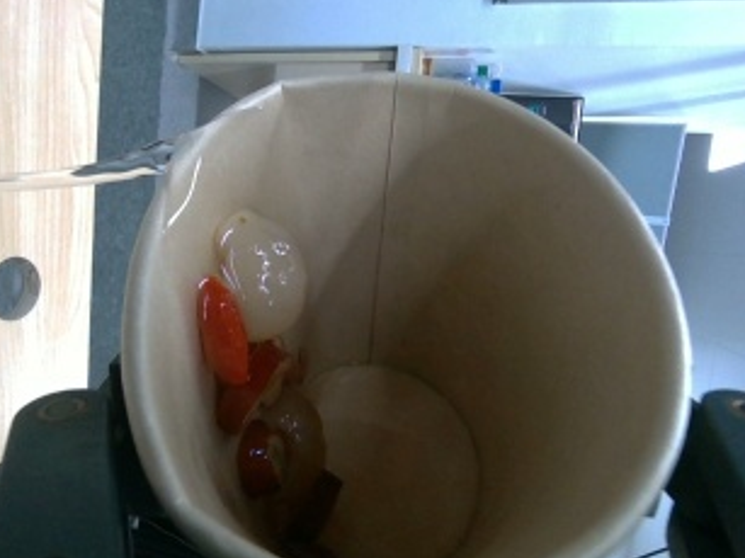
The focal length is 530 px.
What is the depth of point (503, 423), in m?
0.13
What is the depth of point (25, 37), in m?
0.39
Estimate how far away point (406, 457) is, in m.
0.15
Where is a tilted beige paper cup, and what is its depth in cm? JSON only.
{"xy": [399, 311], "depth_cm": 16.0}
